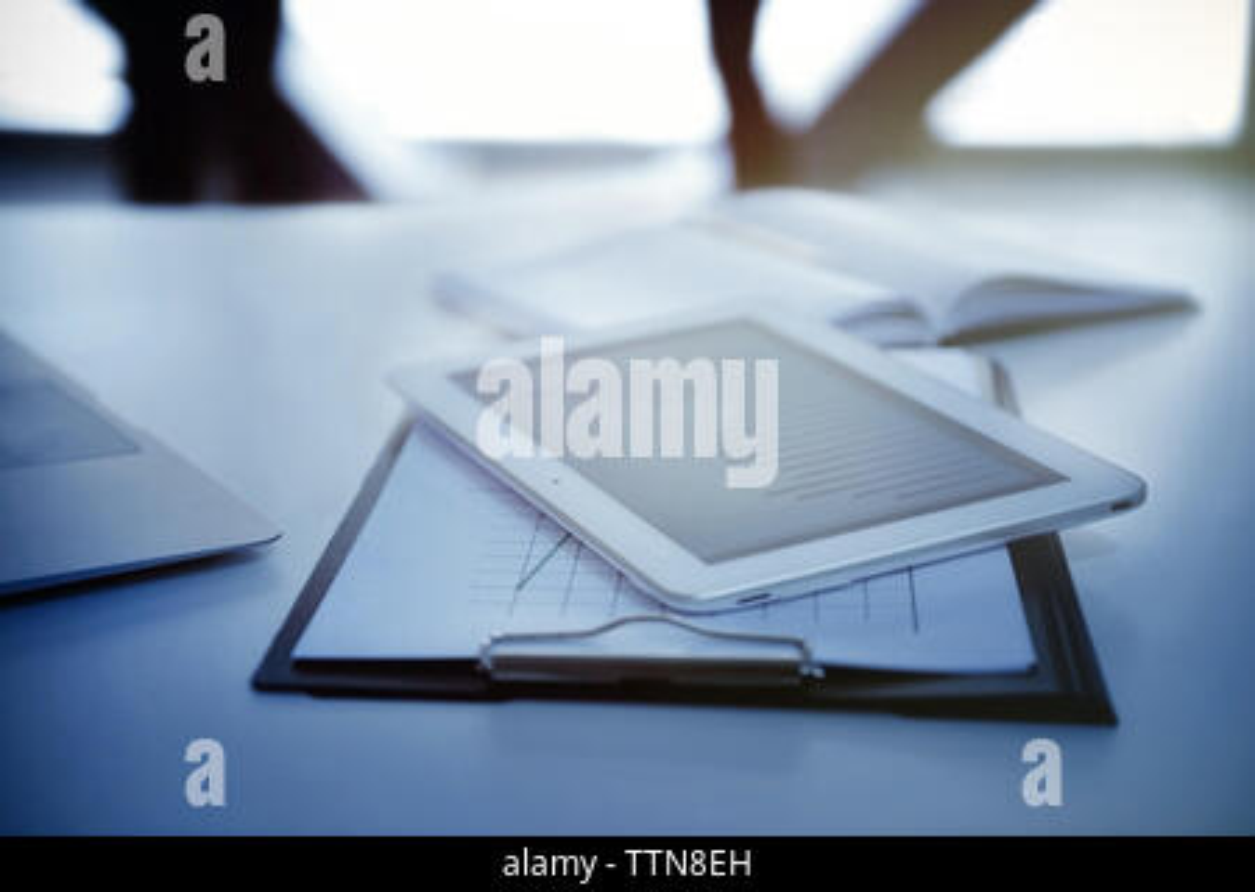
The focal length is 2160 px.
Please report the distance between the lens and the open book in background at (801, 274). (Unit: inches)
34.9
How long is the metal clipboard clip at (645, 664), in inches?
3.7
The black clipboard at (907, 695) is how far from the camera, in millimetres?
585
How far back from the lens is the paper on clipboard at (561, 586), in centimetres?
63.2
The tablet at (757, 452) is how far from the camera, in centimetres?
68.4
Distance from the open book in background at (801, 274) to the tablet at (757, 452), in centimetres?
21.8
